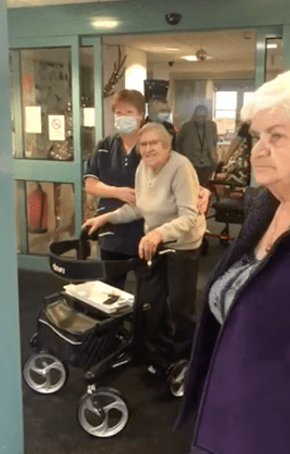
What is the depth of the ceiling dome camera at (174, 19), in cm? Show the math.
Edge pixels: (165, 18), (181, 18)
Physical span: about 12.1 cm
Apparent span = 181 - 165 = 16 px
Focal length: about 550 px
Distance from the camera = focal length * physical span / apparent span = 550 * 12.1 / 16 = 415.9 cm
